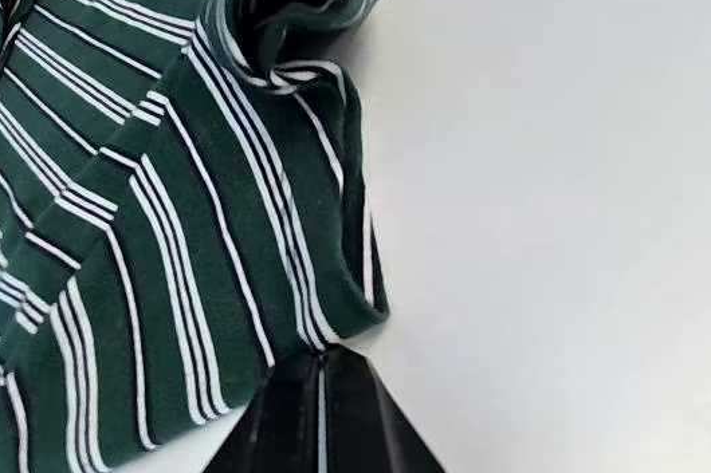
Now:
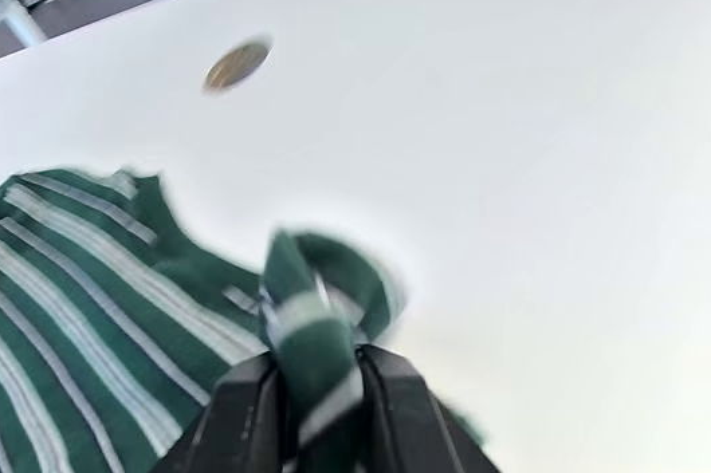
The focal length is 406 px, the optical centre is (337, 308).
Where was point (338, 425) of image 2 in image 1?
moved
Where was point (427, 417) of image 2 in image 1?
on the gripper
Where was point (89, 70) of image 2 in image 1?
out of view
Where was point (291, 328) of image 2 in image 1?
moved
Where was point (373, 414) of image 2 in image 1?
on the gripper
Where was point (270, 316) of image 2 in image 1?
moved
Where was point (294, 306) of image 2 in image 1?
moved
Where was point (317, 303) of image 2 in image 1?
moved
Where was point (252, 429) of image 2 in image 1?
on the gripper
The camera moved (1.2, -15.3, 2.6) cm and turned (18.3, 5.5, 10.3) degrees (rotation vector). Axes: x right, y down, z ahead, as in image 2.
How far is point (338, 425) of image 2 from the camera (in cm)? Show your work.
Same point in image 1: it moved, so can't triangulate
Depth by eye ≈ 7.7 cm
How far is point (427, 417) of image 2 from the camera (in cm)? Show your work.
Same point in image 1: it moves with the camera, so can't triangulate
Depth by eye ≈ 6.7 cm
